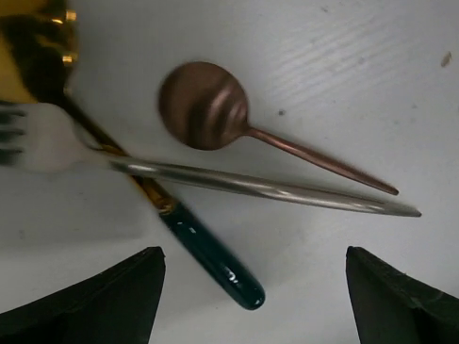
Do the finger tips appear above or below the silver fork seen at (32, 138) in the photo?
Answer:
Below.
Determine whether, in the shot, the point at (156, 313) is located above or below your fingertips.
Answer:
Below.
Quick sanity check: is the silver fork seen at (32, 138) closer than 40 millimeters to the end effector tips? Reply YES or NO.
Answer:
NO.
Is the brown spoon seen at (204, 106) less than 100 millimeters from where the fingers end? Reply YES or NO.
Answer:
YES.
